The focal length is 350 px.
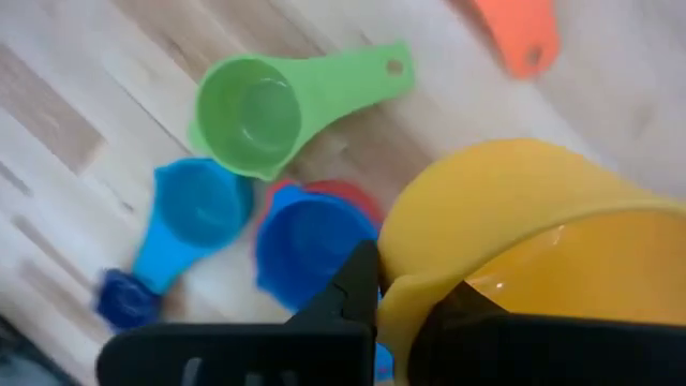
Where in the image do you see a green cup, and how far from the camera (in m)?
(248, 112), 0.247 m

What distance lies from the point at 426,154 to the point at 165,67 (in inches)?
7.85

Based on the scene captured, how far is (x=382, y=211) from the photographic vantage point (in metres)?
0.248

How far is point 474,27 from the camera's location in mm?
212

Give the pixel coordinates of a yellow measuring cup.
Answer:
(536, 229)

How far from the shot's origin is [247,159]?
0.233 metres

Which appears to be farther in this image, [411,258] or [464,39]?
[464,39]

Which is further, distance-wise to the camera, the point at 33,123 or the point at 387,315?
the point at 33,123

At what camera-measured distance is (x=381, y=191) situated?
24.6 cm

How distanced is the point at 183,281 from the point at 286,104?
0.575 feet

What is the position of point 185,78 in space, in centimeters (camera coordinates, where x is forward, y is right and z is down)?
(25.4, -11.7, -8.5)

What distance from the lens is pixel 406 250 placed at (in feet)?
0.274

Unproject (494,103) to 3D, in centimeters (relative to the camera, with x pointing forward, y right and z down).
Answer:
(21.9, 9.4, -5.8)

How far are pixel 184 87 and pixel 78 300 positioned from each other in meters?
0.231

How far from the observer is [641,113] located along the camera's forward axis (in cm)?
20.5

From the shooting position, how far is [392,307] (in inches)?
2.79

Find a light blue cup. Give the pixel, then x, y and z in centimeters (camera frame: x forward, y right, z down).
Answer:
[198, 209], at (26.2, -11.1, 1.1)

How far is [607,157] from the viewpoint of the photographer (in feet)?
0.704

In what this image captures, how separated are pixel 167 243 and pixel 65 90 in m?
0.152

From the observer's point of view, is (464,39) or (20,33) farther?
(20,33)
